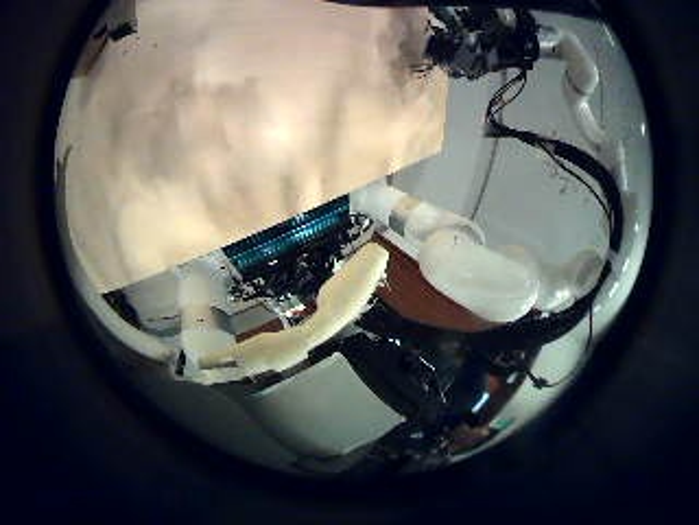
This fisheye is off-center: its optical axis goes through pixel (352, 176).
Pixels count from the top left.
Tell me the distance between the spot at pixel [219, 197] and the spot at pixel [317, 108]. Answer in cm. Roughly is fine. Answer in a sentence.

The estimated distance from the spot at pixel [317, 108] to the spot at pixel [219, 197] is 21 cm.

how far away is the spot at pixel [254, 62] from the spot at pixel [285, 112]
Answer in cm. Roughly is fine. Answer in a sentence.

The distance from the spot at pixel [285, 112] to the spot at pixel [254, 62] is 9 cm.

The spot at pixel [385, 189] is how far from the spot at pixel [300, 68] (cm)? Roughly is fine. Answer in a sentence.

The vector from the spot at pixel [300, 68] to the spot at pixel [385, 189] has a length of 33 cm.

Please tell me the depth of the spot at pixel [219, 197] as seen from the camera. Answer in cm. Roughly is fine. Answer in a sentence.

In this image, the depth of the spot at pixel [219, 197] is roughly 21 cm.

What's the distance to the spot at pixel [385, 189] from the camera position (cm)? Roughly is fine. Answer in a sentence.

From the lens, the spot at pixel [385, 189] is about 43 cm away.

Which is nearest the camera out of the spot at pixel [317, 108] and the spot at pixel [254, 62]? Answer in a sentence.

For the spot at pixel [317, 108] versus the spot at pixel [254, 62], closer to the camera is the spot at pixel [254, 62].

How far away from the viewer does the spot at pixel [285, 112] sit (cm)? Roughly is fine. Answer in a sentence.

The scene depth at the spot at pixel [285, 112] is 23 cm.

Need depth of the spot at pixel [274, 82] from the camera. Answer in cm. Roughly is fine. Answer in a sentence.

The scene depth at the spot at pixel [274, 82] is 20 cm.

